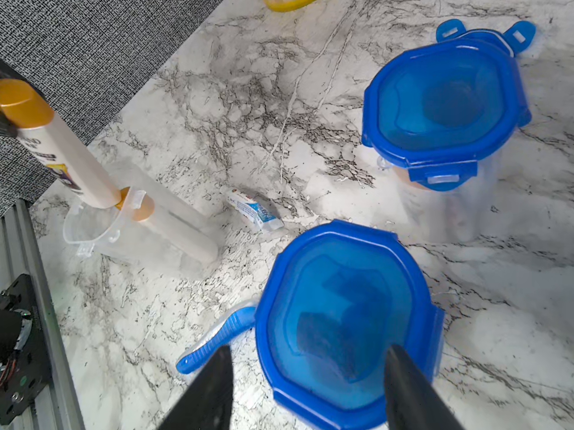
Is point 38,313 or point 341,291 the nearer one? Answer: point 341,291
Give me the range from the camera to point 276,320. A rough figure will do. Answer: approximately 17 centimeters
What's the range from the camera to point 528,302? A rough figure will do. Answer: approximately 23 centimeters
Who is nearer to the camera, point 242,96 or point 378,305? Answer: point 378,305
Guess how far point 213,152 is from the lens. A rough figure will do. Answer: approximately 48 centimeters
How far apart are point 38,313 and point 341,291 in real space, point to point? A rough figure will do. Answer: approximately 51 centimeters
Estimate the distance that separates point 276,320 and point 213,152. A rough figure will do. Answer: approximately 36 centimeters
